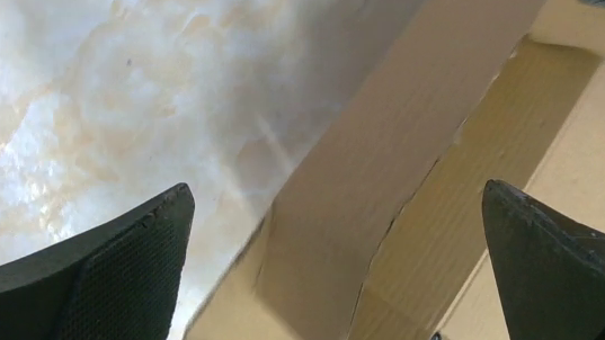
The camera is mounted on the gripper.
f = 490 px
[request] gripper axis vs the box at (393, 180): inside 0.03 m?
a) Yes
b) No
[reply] a
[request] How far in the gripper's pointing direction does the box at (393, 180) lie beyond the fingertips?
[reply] 0.010 m
